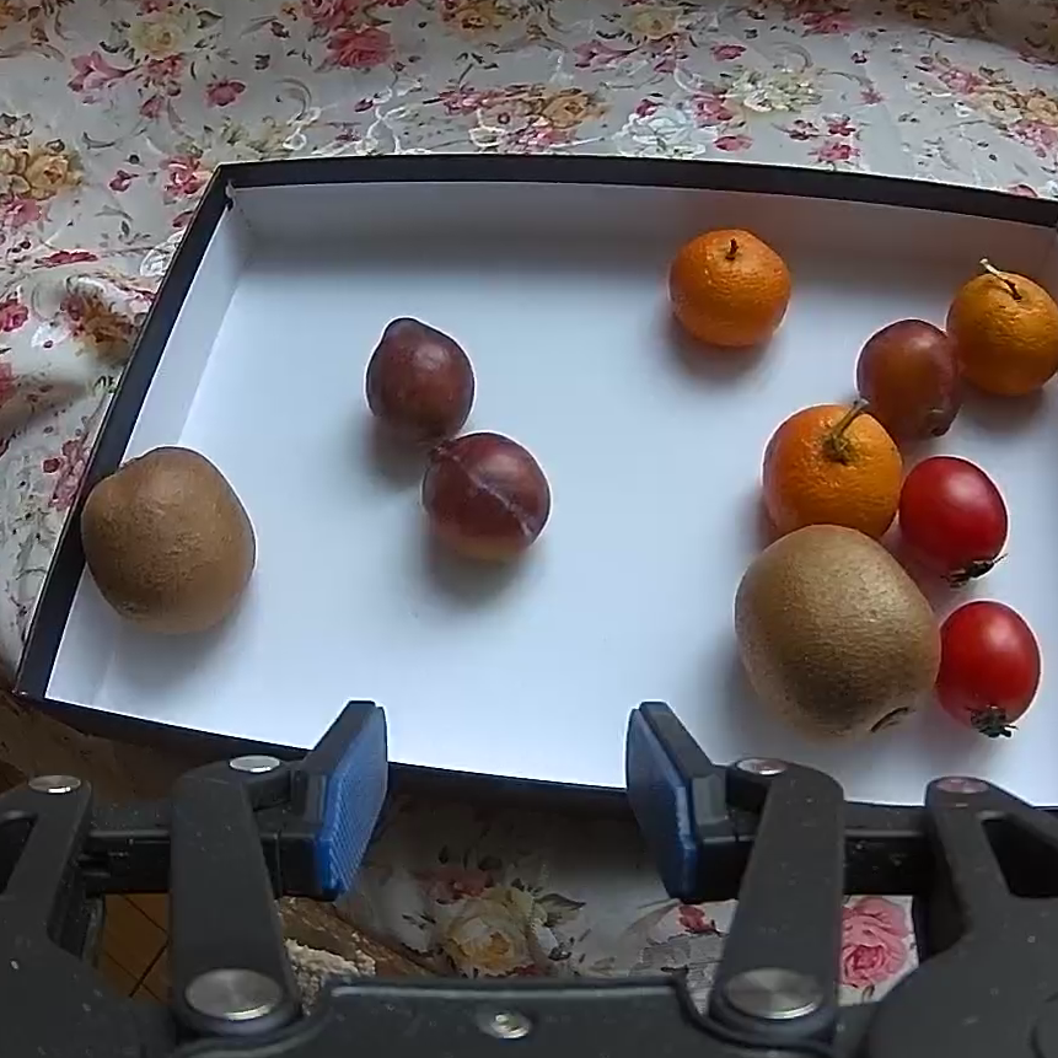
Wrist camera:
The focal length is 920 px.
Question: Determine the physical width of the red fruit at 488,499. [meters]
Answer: 0.037 m

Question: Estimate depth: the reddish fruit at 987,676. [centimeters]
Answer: 22.0 cm

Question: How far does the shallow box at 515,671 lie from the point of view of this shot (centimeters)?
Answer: 26.3 cm

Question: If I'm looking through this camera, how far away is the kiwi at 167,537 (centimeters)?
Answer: 24.8 cm

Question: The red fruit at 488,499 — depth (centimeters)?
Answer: 25.8 cm

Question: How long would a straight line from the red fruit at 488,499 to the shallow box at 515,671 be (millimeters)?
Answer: 50 mm

